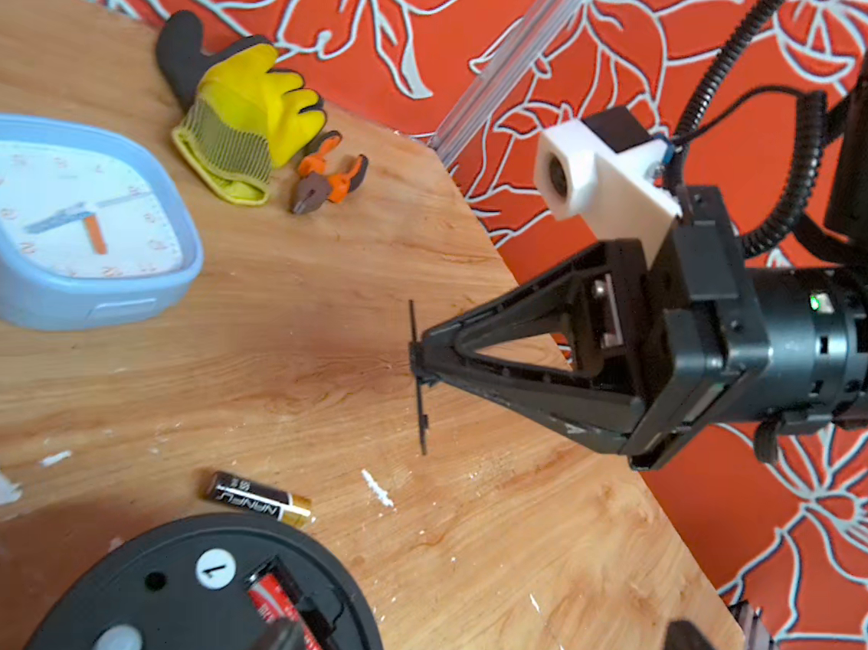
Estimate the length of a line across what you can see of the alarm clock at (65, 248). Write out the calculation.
True size ≈ 9.8 cm
Endpoints: (60, 329), (73, 123)
Apparent size = √((73 − 60)² + (329 − 123)²) = 206 px
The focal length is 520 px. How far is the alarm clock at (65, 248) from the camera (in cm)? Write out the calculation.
Depth = focal length × true size / apparent size = 520 × 9.8 / 206 = 24.7 cm
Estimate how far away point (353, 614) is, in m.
0.209
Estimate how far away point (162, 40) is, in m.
0.415
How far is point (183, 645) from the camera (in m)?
0.164
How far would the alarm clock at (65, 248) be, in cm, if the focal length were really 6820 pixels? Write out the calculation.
Depth = focal length × true size / apparent size = 6820 × 9.8 / 206 = 324.4 cm
